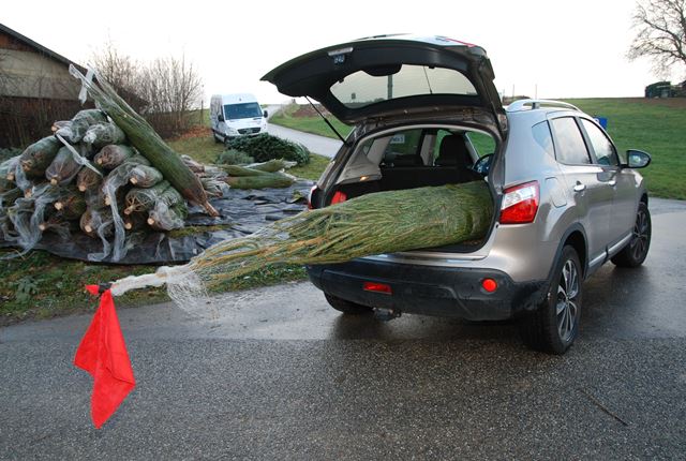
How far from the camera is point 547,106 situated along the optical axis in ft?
14.7

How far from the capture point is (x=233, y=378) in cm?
386

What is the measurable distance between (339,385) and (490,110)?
2188 millimetres

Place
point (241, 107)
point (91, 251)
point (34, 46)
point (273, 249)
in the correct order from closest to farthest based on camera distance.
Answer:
point (273, 249)
point (91, 251)
point (34, 46)
point (241, 107)

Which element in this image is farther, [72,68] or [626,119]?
[626,119]

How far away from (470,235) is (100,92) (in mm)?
5733

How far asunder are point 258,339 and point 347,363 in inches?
36.8

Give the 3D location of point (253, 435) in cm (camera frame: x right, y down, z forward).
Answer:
(-51, 117, 311)

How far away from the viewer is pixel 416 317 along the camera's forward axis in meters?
4.99

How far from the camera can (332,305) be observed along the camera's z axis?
16.2 feet

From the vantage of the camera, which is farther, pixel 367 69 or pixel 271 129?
pixel 271 129

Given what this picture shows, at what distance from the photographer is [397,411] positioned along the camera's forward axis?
333 cm

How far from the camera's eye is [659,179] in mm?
14273

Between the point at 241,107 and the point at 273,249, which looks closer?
the point at 273,249

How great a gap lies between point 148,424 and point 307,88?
2.70 meters

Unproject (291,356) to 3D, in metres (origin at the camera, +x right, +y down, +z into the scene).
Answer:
(-0.40, 0.97, 4.21)

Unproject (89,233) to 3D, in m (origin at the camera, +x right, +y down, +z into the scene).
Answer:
(-3.20, 0.03, 6.88)

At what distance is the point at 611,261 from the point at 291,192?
639cm

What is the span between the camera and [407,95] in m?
4.26

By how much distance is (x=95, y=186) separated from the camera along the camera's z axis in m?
6.93

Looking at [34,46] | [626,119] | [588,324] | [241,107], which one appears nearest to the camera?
[588,324]

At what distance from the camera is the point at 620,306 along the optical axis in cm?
511

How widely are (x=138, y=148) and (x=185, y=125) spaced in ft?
74.2
